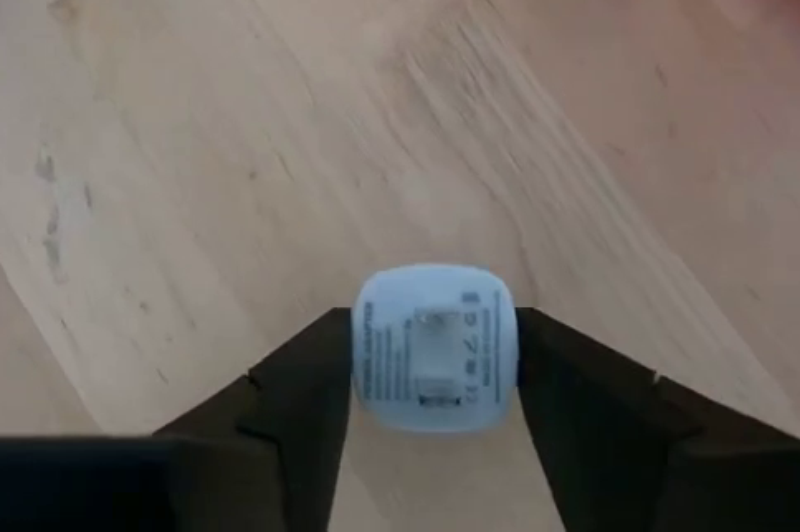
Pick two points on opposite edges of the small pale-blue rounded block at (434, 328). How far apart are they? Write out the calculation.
True span: about 3.0 cm
Edges: (434, 265), (434, 432)
Span in pixels = 432 - 265 = 167 px
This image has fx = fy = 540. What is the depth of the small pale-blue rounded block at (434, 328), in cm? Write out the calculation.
Distance from the camera = focal length * true span / span in pixels = 540 * 3.0 / 167 = 9.7 cm
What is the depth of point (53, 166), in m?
0.137
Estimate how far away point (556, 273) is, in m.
0.125
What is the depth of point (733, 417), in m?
0.063
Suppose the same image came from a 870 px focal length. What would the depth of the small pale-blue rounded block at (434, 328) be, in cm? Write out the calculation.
Distance from the camera = focal length * true span / span in pixels = 870 * 3.0 / 167 = 15.6 cm
